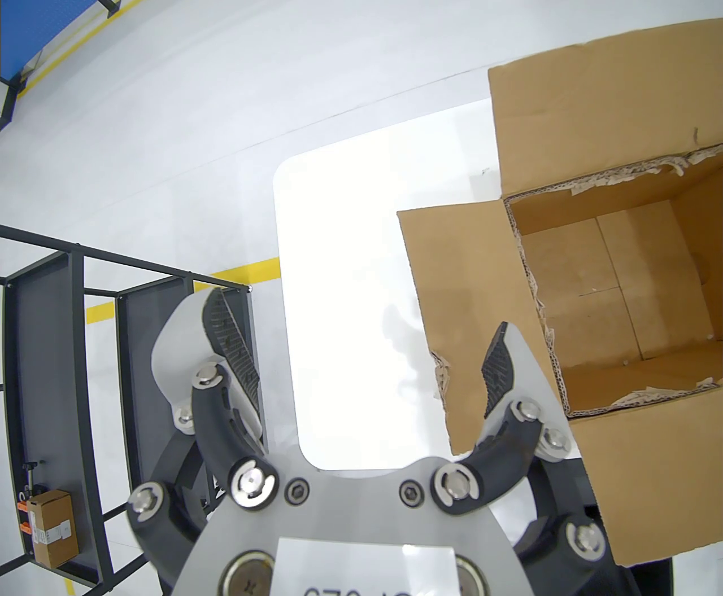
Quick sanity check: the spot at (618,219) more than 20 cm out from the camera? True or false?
true

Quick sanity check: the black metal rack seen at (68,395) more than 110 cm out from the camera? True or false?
false

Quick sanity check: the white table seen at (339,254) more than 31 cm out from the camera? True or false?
true

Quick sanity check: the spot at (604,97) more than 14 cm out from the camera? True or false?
true

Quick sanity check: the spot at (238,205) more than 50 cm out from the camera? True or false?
true

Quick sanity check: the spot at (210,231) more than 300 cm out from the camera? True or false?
false

